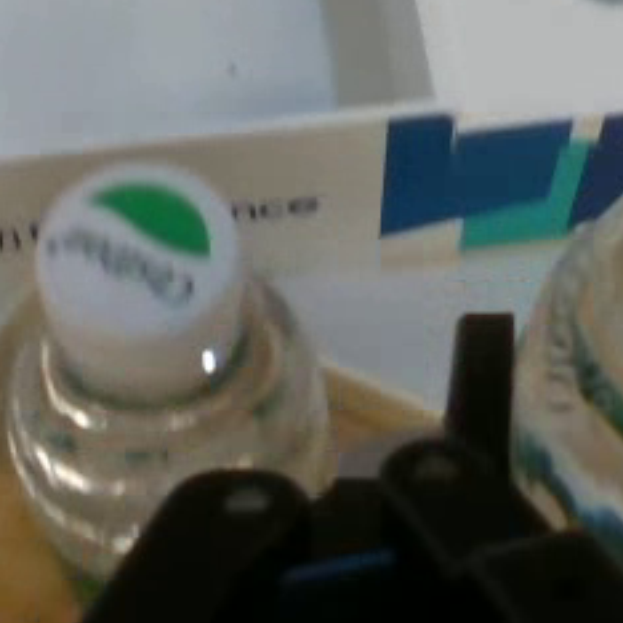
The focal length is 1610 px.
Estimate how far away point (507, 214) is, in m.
0.45
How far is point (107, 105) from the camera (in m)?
0.48
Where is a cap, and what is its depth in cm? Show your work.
Location: (142, 278)
Opposite edges: (122, 165), (160, 396)
Apparent span = sqrt((160 - 122)**2 + (396 - 165)**2) = 234 px
Real span ~ 3.7 cm
Depth = focal length * real span / apparent span = 1610 * 3.7 / 234 = 25.5 cm
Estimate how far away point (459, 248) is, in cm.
46.3
